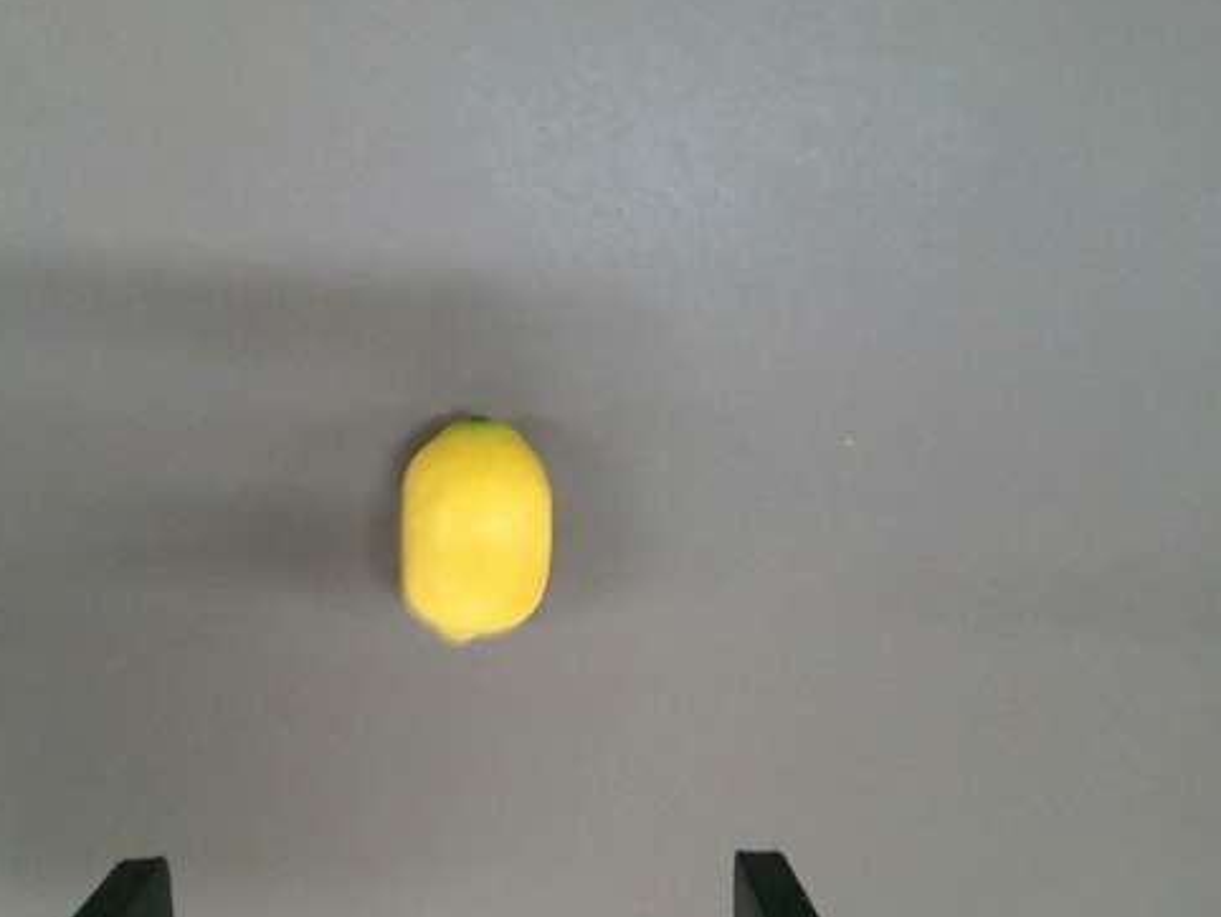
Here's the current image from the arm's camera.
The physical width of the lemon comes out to 6 cm.
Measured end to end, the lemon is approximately 8 cm.
